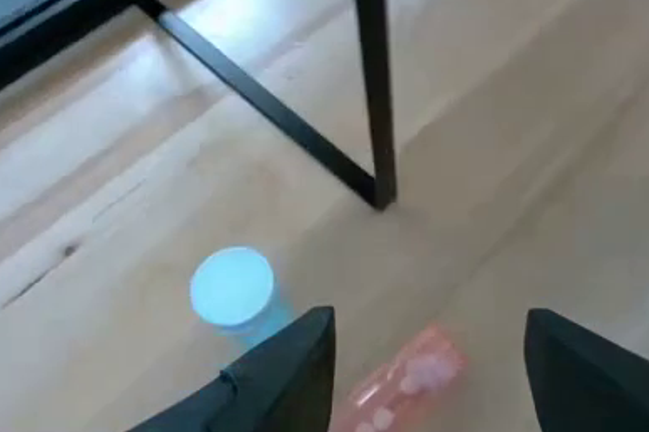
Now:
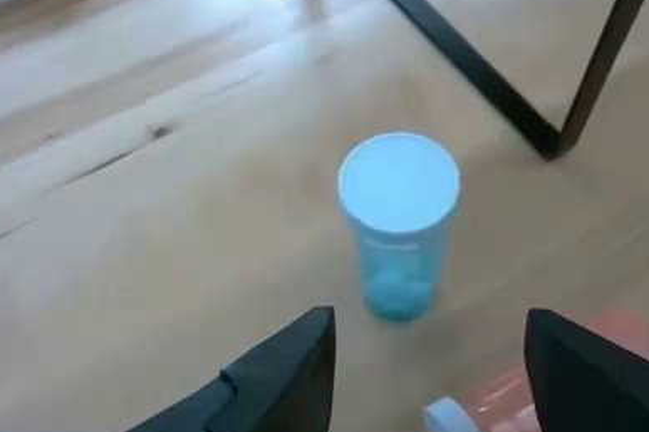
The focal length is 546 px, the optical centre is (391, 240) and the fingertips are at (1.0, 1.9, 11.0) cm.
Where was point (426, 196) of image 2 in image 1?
[251, 294]
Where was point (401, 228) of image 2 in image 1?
[240, 319]
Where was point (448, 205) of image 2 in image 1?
[267, 296]
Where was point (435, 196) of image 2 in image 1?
[256, 292]
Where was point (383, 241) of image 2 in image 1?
[231, 329]
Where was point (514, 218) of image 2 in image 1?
[356, 266]
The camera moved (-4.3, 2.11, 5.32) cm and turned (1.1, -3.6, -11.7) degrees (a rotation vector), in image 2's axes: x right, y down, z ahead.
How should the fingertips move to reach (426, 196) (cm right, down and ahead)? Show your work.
Match in image 1: (251, 294)
Lens distortion: small
Without the rotation = (251, 294) rotated by (-1.1, 3.6, 11.7) degrees = (278, 278)
Shift in x = 278 - 426 = -148 px
Pixels from centre = 278 - 391 = -113 px
Depth = (focal length * move right - pixels from centre * move ahead) / shift = (546 * (-4.3) - (-113) * 5.32) / (-148) = (-2347.8 - (-601.16)) / (-148) = -1746.64 / (-148) = 11.8 cm
Right of the camera = (x - centre x) * depth / focal length = (426 - 391) * 11.8 / 546 = 0.8 cm
Down from the camera = (y - centre y) * depth / focal length = (196 - 240) * 11.8 / 546 = -1.0 cm
Offset = (right, down, depth) - fingertips = (0.8, -1.0, 11.8) - (1.0, 1.9, 11.0) = (-0.2, -2.9, 0.8) cm
Is that point where the fingertips would close? no
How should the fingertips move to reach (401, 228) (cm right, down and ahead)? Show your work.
Match in image 1: (240, 319)
Lens distortion: small
Without the rotation = (240, 319) rotated by (-1.1, 3.6, 11.7) degrees = (262, 300)
Shift in x = 262 - 401 = -139 px
Pixels from centre = 262 - 391 = -129 px
Depth = (focal length * move right - pixels from centre * move ahead) / shift = (546 * (-4.3) - (-129) * 5.32) / (-139) = (-2347.8 - (-686.28)) / (-139) = -1661.52 / (-139) = 12.0 cm
Right of the camera = (x - centre x) * depth / focal length = (401 - 391) * 12.0 / 546 = 0.2 cm
Down from the camera = (y - centre y) * depth / focal length = (228 - 240) * 12.0 / 546 = -0.3 cm
Offset = (right, down, depth) - fingertips = (0.2, -0.3, 12.0) - (1.0, 1.9, 11.0) = (-0.8, -2.2, 1.0) cm
Is that point where the fingertips would close? no
